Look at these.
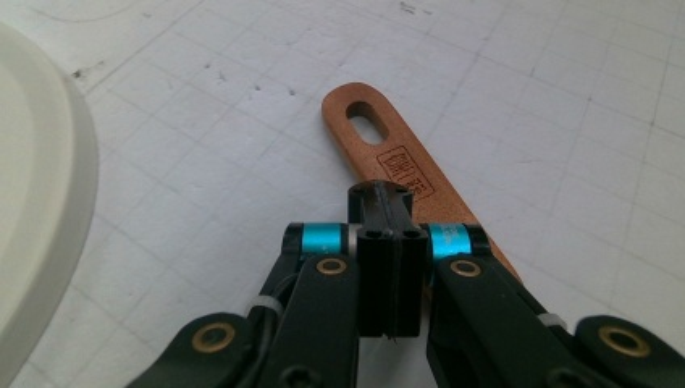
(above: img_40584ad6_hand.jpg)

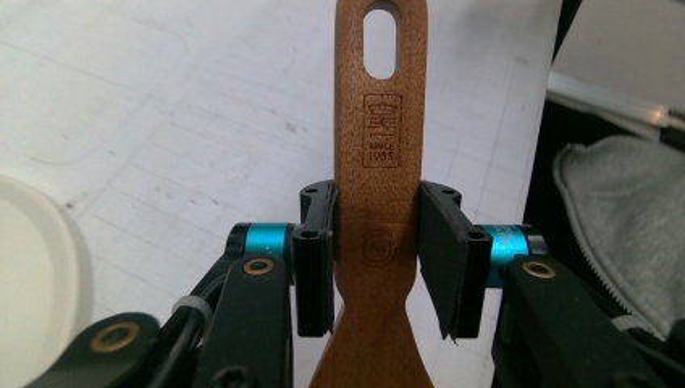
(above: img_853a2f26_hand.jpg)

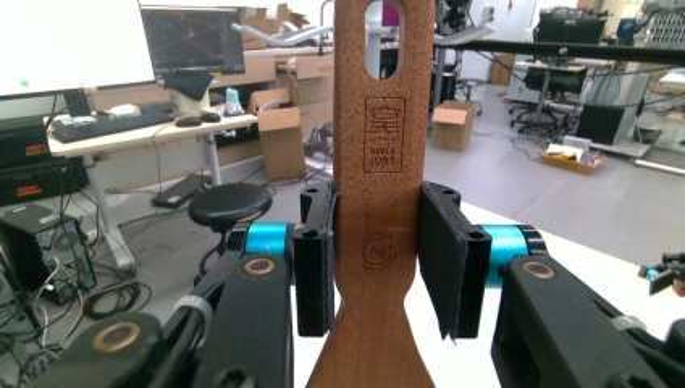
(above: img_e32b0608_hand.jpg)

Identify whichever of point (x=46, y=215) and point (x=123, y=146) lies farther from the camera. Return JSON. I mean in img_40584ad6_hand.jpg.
{"estimate": "point (x=123, y=146)"}
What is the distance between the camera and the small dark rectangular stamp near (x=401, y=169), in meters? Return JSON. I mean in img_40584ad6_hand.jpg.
{"estimate_m": 0.105}
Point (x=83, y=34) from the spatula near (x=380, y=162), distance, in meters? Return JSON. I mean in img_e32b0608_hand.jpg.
{"estimate_m": 1.777}
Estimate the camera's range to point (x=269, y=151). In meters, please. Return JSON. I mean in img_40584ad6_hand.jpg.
{"estimate_m": 0.127}
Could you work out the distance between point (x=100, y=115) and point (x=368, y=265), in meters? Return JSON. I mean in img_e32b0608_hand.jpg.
{"estimate_m": 1.878}
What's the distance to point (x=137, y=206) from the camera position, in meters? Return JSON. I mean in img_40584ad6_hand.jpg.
{"estimate_m": 0.117}
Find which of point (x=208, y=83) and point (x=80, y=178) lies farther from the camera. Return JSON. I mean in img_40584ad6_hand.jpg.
{"estimate": "point (x=208, y=83)"}
